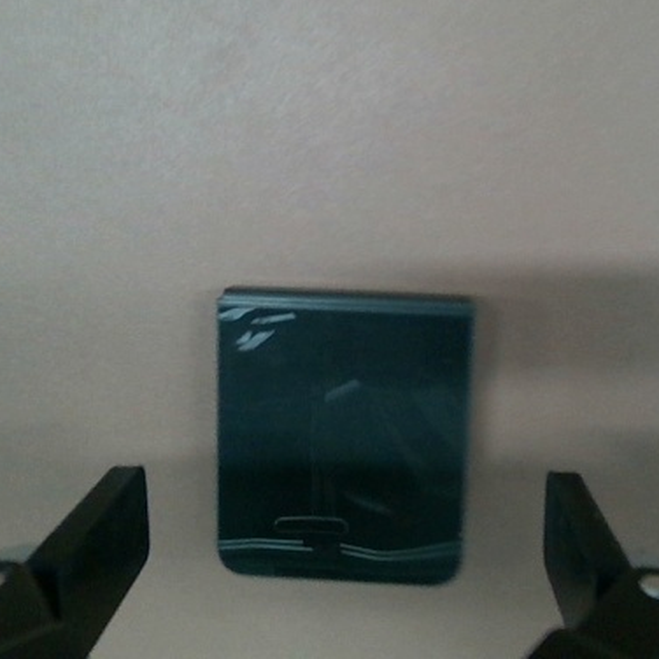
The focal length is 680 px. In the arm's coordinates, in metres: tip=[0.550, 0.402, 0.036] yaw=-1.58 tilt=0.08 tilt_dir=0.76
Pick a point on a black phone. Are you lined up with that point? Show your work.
Black phone: at (342, 432)
Where the gripper would land: (363, 445)
Error right in the picture ~ -0.006 m
Error up in the picture ~ 0.004 m
Picture right, in the arm's axes = (cos(yaw), sin(yaw)) = (cos(-1.58), sin(-1.58)) = (-0.009, -1.000)
Picture up, in the arm's axes = (-sin(yaw), cos(yaw)) = (1.000, -0.009)
Move = error right * picture right + error up * picture up = -0.006 * (-0.009, -1.000) + 0.004 * (1.000, -0.009) = (0.004, 0.006) m
Goal = tip + move = (0.550, 0.402) + (0.004, 0.006) = (0.554, 0.408) m
Distance to move = sqrt(0.004**2 + 0.006**2) = 0.007 m
Lined up (within 0.02 m)? 0.007 < 0.02, so yes
